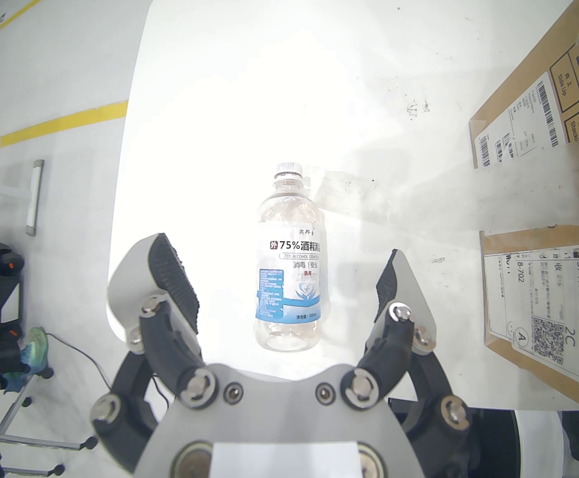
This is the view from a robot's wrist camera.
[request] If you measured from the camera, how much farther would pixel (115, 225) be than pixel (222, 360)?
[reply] 5.0 cm
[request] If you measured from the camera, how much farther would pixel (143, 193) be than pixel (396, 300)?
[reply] 21.6 cm
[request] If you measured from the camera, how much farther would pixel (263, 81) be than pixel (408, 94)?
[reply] 4.2 cm
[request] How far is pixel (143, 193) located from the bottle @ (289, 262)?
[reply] 25.7 cm
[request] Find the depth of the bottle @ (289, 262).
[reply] 18.9 cm
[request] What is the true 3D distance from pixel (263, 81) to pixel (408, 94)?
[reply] 17.6 cm
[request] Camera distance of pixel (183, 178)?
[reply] 29.3 cm
